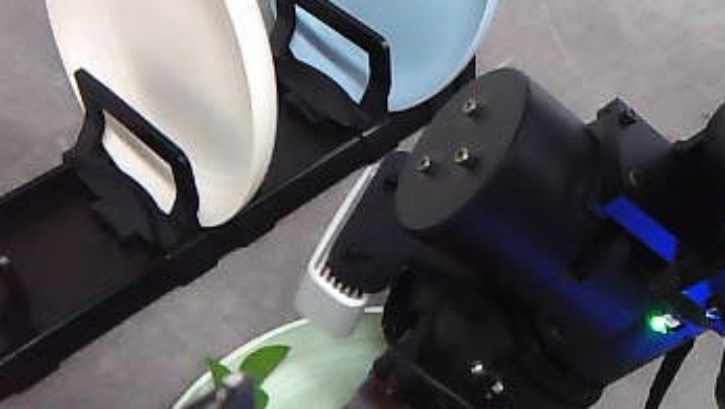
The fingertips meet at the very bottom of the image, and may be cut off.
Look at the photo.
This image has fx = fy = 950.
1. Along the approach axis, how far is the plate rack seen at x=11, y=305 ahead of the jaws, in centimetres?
Something like 31.7 centimetres.
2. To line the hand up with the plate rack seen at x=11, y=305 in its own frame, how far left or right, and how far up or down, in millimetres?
You'd move 243 millimetres left and 140 millimetres down.
